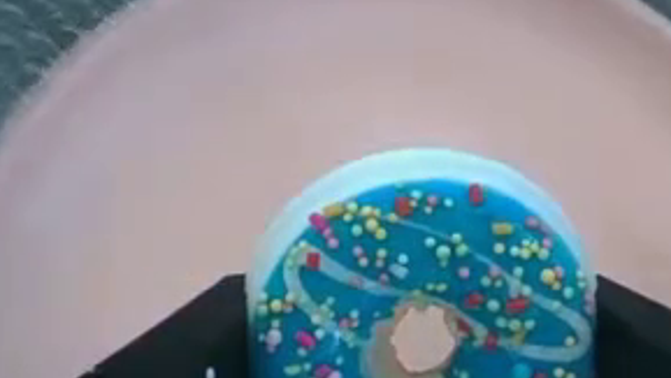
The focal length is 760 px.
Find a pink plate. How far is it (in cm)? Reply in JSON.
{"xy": [342, 45], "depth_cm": 17.5}
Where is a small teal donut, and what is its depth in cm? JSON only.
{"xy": [423, 230], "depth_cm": 8.9}
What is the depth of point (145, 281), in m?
0.180
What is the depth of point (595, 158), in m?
0.170
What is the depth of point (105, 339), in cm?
18.0
